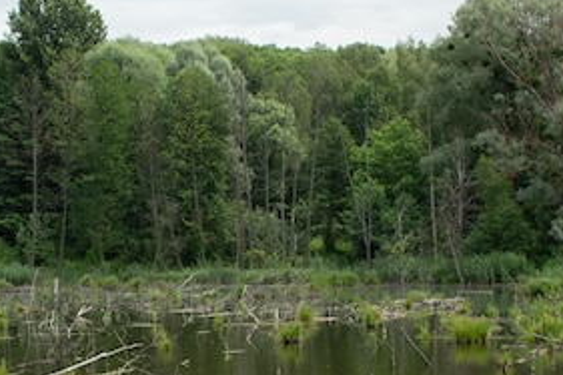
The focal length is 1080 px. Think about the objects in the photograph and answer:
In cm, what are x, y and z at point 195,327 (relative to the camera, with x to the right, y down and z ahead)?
(-199, 325, 2485)

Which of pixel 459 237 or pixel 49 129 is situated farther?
pixel 49 129

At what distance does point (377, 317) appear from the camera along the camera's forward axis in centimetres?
2352

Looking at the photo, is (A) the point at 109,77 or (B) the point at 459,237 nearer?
(B) the point at 459,237

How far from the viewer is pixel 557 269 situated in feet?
113

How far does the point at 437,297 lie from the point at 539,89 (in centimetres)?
1482

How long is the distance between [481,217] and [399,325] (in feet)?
52.9

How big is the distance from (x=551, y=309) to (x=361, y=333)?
3.95m

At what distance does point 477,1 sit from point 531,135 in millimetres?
5707

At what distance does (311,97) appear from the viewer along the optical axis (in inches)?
2103

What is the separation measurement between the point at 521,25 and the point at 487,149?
4.73 meters

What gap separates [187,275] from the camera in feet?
127

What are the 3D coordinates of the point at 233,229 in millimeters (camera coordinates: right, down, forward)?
(-2004, 1750, 44891)

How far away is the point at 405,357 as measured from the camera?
18.7 metres

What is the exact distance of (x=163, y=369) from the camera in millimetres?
17597

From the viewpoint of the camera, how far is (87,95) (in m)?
44.2

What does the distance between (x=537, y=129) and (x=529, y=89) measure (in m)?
1.60

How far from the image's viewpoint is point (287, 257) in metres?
44.0

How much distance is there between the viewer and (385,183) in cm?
4732

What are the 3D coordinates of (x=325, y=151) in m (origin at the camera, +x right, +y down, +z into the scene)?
(1.93, -1.58, 48.34)

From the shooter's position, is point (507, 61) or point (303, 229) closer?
point (507, 61)
